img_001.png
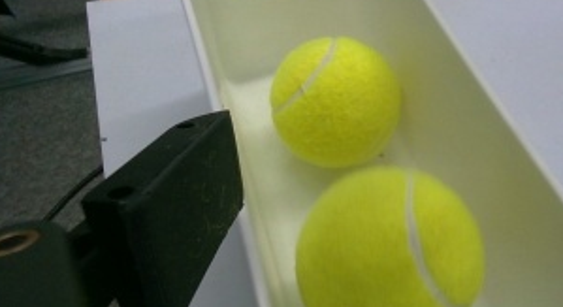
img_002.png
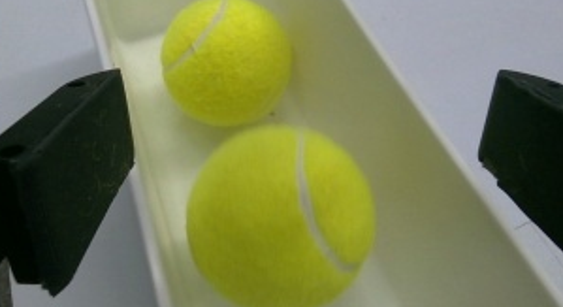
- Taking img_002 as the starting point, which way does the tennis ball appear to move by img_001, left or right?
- right
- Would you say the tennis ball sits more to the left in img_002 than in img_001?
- yes
